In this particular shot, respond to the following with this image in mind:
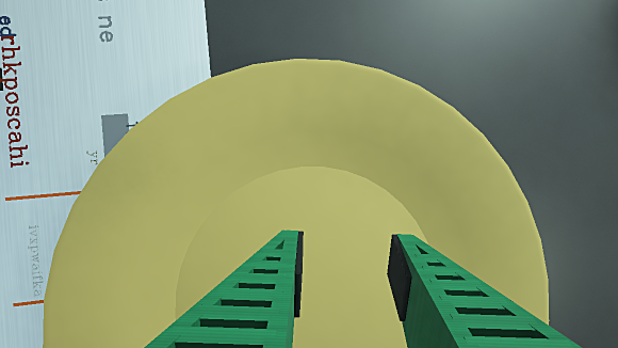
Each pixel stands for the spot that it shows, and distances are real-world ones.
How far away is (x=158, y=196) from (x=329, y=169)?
93mm

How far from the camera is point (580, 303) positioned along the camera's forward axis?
0.799 ft

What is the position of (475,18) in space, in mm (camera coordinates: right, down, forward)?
(104, -97, 240)

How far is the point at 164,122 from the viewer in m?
0.19

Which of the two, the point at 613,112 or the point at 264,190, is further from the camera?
the point at 613,112

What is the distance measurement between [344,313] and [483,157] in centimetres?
11.6

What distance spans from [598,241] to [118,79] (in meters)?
0.31

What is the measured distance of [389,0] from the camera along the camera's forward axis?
0.763 ft

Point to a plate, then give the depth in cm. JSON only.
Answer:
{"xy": [269, 178], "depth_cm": 21.5}

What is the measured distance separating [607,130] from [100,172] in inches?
11.91

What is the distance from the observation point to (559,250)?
24.3cm

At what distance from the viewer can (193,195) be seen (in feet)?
0.67

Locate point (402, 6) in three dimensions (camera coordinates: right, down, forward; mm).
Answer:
(57, -101, 233)

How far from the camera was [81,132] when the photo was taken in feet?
0.68

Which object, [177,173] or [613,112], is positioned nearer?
[177,173]

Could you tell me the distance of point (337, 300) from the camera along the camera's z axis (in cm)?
21.8

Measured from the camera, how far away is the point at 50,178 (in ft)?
0.67
